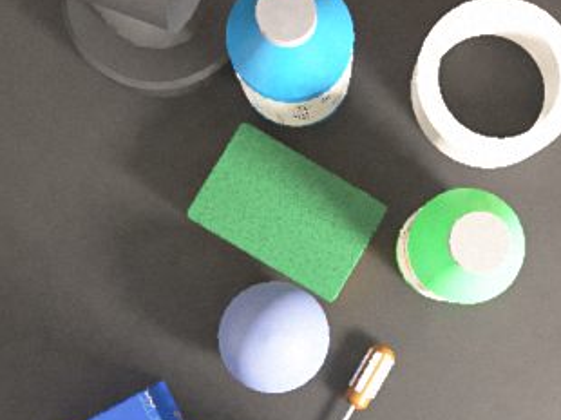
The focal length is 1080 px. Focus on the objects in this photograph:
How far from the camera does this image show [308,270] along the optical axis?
0.66 metres

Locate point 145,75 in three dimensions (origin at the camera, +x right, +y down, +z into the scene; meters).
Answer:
(-0.082, -0.083, 0.669)

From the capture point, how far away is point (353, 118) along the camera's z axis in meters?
0.70

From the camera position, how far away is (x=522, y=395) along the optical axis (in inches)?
26.80

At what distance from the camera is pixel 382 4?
0.70 metres

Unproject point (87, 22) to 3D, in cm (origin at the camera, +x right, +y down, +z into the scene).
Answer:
(-11.8, -11.5, 67.3)

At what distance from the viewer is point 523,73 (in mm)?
694

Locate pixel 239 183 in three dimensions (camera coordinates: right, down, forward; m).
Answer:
(-0.025, -0.016, 0.666)

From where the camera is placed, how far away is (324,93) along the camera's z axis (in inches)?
23.50

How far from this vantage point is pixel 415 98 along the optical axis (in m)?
0.68

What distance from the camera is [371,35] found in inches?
27.57

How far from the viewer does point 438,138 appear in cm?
66.3
